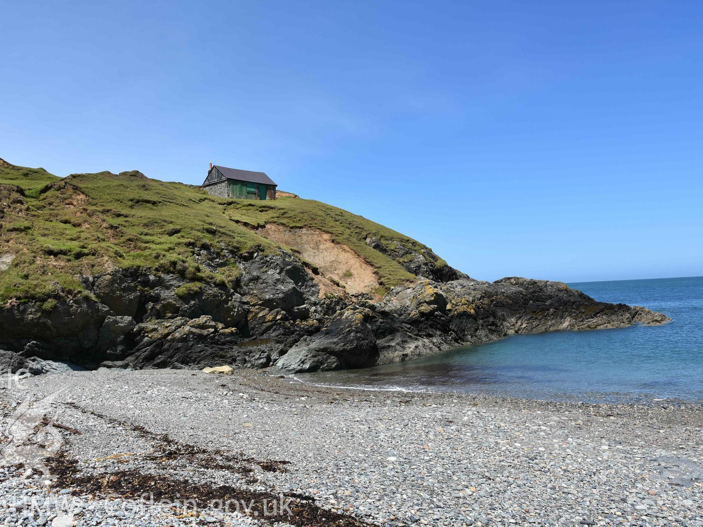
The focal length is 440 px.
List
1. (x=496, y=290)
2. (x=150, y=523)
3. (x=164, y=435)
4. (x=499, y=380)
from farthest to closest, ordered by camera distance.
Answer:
1. (x=496, y=290)
2. (x=499, y=380)
3. (x=164, y=435)
4. (x=150, y=523)

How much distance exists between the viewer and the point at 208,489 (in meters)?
8.92

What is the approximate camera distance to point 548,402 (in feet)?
64.6

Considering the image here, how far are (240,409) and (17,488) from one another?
349 inches

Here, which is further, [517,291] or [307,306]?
[517,291]

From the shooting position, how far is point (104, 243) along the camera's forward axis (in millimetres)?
33774

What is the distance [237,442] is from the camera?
12.3m

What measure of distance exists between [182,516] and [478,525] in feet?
17.3

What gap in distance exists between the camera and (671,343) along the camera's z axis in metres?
36.5

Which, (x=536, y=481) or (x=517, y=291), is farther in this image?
(x=517, y=291)

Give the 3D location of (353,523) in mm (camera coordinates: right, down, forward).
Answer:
(36, 4671, 7827)

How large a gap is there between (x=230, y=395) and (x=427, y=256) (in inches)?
1972

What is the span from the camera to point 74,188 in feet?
140

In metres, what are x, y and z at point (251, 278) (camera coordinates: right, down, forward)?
(-8.49, 1.25, 37.14)

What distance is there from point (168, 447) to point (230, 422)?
3.33 meters

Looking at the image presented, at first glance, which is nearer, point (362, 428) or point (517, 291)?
point (362, 428)

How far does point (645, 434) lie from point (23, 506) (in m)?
16.8

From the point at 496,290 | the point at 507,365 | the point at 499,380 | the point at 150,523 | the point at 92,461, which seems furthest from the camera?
the point at 496,290

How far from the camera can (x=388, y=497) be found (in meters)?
8.92

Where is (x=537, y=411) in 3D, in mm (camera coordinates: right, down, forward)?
(7497, 5969, 17632)

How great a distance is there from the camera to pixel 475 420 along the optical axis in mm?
15475

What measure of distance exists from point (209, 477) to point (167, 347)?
20.6 meters

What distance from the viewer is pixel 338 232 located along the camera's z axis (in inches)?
2421
